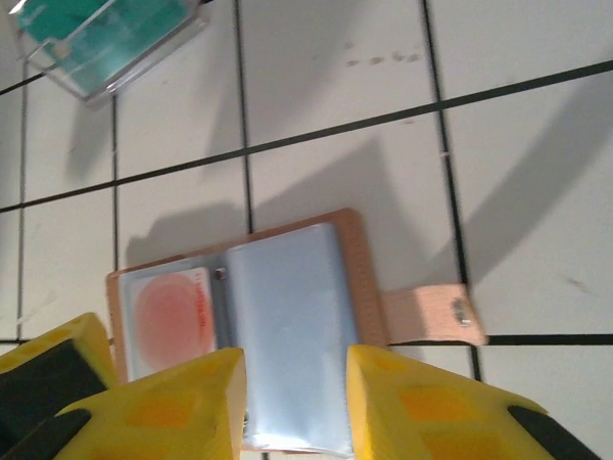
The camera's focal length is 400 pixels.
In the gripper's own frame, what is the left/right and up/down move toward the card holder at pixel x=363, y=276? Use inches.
right by 1.3 inches, then down by 1.2 inches
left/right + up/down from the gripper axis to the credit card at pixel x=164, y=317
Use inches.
left by 2.7 inches, then down by 2.8 inches
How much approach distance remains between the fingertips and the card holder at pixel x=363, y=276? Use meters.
0.083 meters
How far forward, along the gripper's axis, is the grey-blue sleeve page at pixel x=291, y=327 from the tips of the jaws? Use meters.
0.079 meters
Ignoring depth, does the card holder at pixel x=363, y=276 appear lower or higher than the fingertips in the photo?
higher
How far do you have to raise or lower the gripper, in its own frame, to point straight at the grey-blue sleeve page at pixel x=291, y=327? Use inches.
down by 2.3 inches
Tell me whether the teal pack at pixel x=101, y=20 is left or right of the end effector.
left
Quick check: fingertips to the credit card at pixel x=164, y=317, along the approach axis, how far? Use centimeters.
10.2 centimeters
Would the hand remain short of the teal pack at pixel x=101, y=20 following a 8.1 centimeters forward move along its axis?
yes
